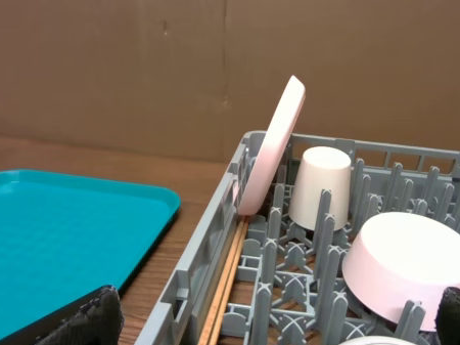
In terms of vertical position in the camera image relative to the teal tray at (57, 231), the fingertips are further down.
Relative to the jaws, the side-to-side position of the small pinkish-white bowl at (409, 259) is 10 cm right.
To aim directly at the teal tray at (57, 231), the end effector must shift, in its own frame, down.
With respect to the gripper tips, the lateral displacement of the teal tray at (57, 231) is 27 cm left.
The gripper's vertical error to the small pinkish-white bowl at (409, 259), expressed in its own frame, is 9 cm down.
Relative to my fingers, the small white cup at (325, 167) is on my right.
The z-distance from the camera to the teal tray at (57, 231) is 41 cm.
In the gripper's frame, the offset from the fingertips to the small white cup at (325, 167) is 5 cm right, 7 cm down and 27 cm forward.
